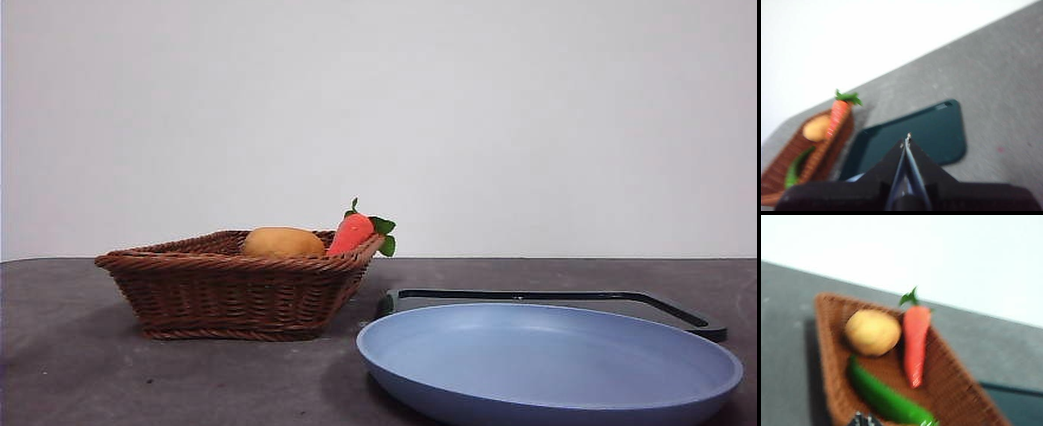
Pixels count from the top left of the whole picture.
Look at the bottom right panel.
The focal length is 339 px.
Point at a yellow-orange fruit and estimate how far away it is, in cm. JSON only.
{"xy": [874, 331], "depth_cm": 45.3}
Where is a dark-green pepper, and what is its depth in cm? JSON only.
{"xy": [889, 399], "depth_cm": 36.7}
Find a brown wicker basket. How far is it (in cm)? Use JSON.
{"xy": [971, 415], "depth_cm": 38.6}
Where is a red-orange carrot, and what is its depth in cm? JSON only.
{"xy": [916, 343], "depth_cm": 48.5}
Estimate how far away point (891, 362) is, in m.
0.495
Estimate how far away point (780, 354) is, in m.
0.439
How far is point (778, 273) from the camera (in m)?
0.688
